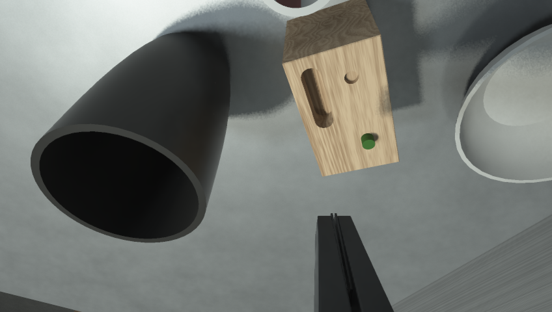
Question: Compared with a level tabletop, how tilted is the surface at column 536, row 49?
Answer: 2°.

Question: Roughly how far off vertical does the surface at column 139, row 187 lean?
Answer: 2°.

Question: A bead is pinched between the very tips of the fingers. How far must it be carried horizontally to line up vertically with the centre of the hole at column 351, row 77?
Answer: 2.6 centimetres.

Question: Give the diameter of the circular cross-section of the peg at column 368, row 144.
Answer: 0.8 centimetres.

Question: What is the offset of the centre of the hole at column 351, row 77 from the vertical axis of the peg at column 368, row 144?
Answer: 4.4 centimetres.

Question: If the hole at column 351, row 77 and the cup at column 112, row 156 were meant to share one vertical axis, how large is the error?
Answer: 12.0 centimetres.

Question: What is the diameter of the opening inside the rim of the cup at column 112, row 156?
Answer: 7.7 centimetres.

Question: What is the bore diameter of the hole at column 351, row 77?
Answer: 0.8 centimetres.

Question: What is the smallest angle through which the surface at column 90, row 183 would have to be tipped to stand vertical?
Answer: 0°.

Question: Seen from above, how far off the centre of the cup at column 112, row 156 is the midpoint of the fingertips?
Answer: 10.2 centimetres.

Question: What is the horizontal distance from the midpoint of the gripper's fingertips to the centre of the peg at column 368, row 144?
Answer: 3.4 centimetres.

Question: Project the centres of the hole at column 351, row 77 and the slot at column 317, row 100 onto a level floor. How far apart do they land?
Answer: 2.2 centimetres.

